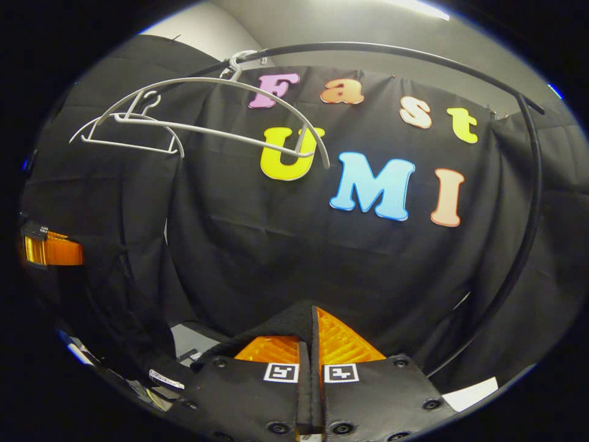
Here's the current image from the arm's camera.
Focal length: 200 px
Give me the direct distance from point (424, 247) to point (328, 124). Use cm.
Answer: Looks like 78.5 centimetres.
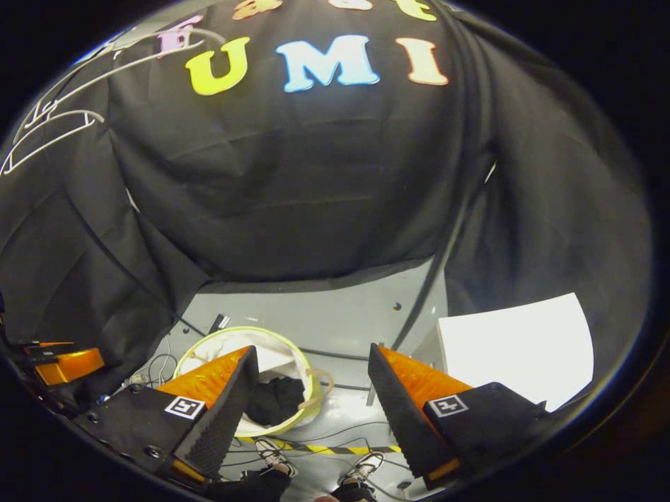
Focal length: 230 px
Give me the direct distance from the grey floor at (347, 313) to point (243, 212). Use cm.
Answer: Looks like 72.7 centimetres.
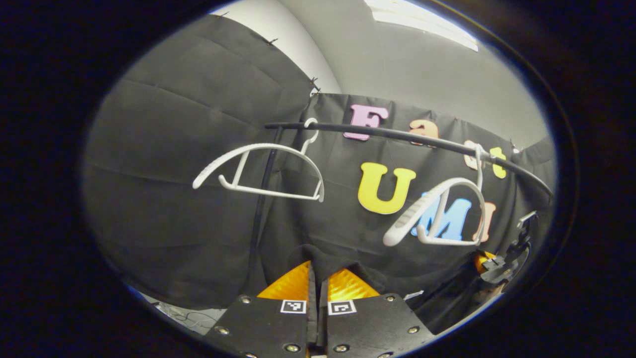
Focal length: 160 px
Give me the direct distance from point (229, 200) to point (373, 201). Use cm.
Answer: Looks like 82.6 centimetres.
